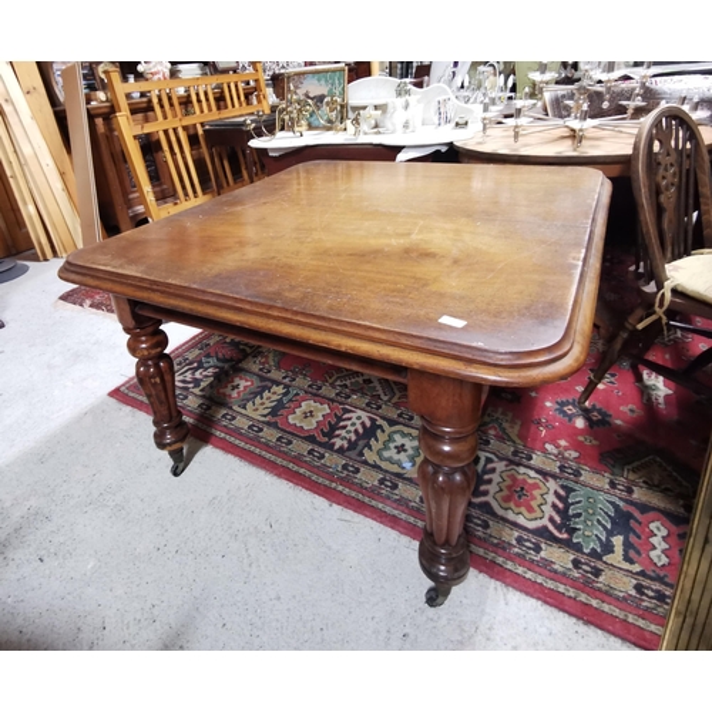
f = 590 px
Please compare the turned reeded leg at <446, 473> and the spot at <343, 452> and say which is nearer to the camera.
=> turned reeded leg at <446, 473>
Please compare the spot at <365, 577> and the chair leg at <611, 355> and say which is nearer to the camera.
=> spot at <365, 577>
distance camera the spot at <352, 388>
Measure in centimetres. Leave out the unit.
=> 216.9
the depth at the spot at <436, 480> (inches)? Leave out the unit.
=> 53.5
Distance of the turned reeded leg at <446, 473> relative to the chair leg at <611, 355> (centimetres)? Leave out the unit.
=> 86.3
